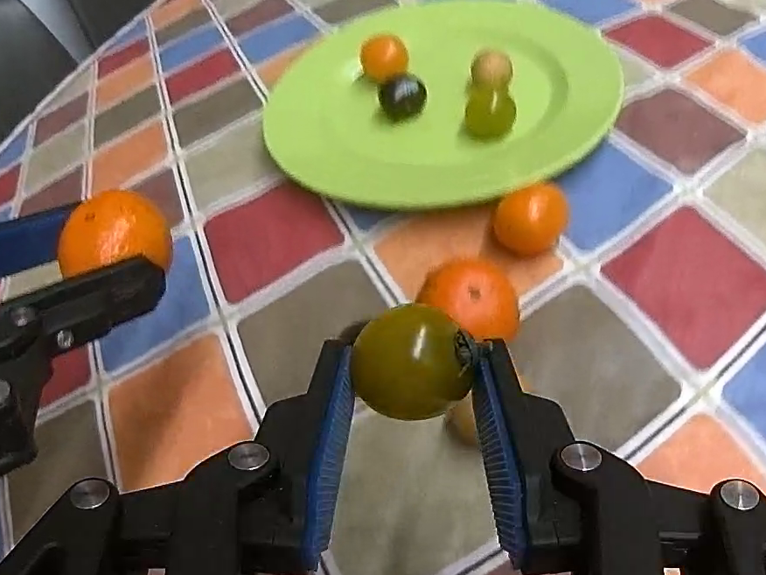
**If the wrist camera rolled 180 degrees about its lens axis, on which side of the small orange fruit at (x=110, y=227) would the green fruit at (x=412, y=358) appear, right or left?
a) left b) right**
a

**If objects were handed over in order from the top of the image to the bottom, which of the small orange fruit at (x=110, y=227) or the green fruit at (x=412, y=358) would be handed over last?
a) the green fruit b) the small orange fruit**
a

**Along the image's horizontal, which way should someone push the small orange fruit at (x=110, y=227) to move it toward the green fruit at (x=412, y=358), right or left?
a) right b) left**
a

